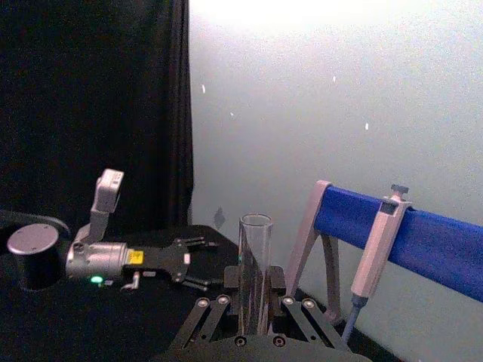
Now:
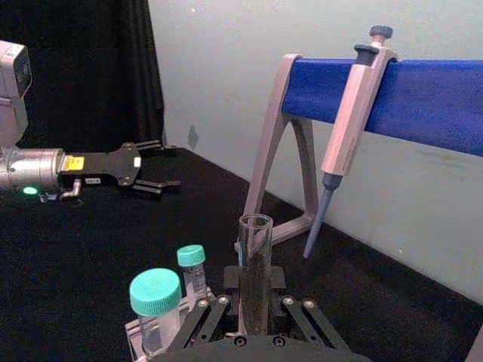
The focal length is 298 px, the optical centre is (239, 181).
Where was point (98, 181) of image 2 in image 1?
[153, 274]
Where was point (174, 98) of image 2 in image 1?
[205, 180]
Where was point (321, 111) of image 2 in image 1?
[350, 235]
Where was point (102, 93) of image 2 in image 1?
[140, 170]
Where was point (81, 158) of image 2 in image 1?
[141, 252]
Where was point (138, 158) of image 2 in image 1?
[187, 255]
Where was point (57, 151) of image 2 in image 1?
[123, 245]
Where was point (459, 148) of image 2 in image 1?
[467, 292]
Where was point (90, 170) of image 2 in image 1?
[148, 264]
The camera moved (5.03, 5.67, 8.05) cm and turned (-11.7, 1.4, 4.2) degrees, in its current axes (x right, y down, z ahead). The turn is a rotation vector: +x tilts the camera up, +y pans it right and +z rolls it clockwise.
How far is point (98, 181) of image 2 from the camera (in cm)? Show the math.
Same point in image 1: (153, 274)
Lens distortion: small
With the camera's turn undone = (153, 274) rotated by (11.7, -1.4, -4.2) degrees = (154, 217)
Shift in x = 154 − 98 = 56 px
Pixels from centre = 154 − 239 = -85 px
Depth = (focal length × move right − pixels from centre × move ahead) / shift = (298 × 5.03 − (-85) × 8.05) / 56 = (1498.94 − (-684.25)) / 56 = 2183.19 / 56 = 39.0 cm
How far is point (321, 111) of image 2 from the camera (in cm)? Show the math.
Same point in image 1: (350, 235)
Lens distortion: small
With the camera's turn undone = (350, 235) rotated by (11.7, -1.4, -4.2) degrees = (342, 166)
Shift in y = 166 − 111 = 55 px
Pixels from centre = 166 − 181 = -15 px
Depth = (focal length × move down − pixels from centre × move ahead) / shift = (298 × 5.67 − (-15) × 8.05) / 55 = (1689.66 − (-120.75)) / 55 = 1810.41 / 55 = 32.9 cm
